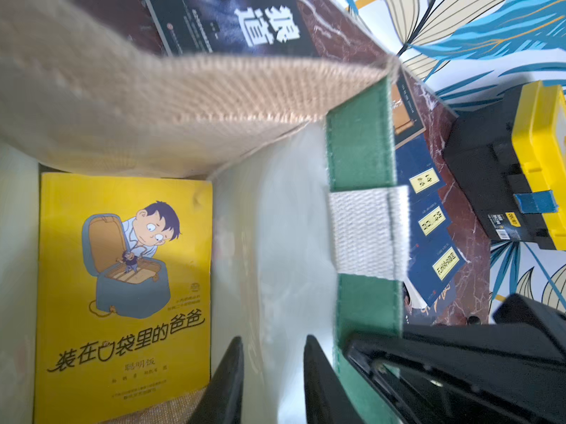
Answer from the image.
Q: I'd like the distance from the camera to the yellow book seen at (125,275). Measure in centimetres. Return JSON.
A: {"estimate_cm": 21.6}
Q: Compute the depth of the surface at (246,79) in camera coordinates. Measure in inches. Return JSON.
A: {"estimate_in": 2.8}
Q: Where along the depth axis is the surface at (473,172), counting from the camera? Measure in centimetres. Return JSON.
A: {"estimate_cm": 58.3}
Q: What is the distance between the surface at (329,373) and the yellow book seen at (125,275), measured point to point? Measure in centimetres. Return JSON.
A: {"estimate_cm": 21.5}
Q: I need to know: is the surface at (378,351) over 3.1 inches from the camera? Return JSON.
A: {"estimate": true}
